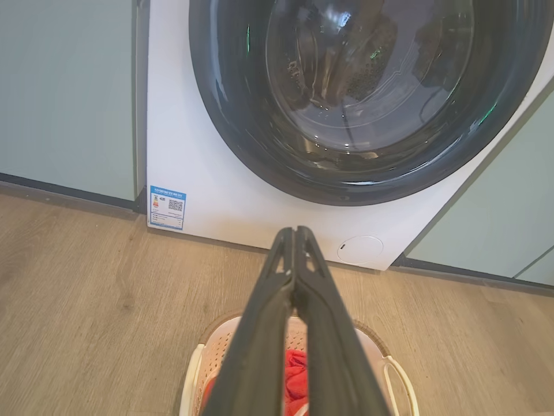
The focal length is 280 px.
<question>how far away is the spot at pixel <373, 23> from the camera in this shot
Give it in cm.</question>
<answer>37.1 cm.</answer>
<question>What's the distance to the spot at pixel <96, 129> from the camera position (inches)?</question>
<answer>18.6 in.</answer>
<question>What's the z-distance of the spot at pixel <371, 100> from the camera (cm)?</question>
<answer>44.2 cm.</answer>
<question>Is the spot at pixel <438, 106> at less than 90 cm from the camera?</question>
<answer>Yes.</answer>
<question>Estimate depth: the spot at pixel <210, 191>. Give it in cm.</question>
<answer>54.3 cm.</answer>
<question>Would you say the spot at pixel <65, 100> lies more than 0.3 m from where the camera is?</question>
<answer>Yes.</answer>
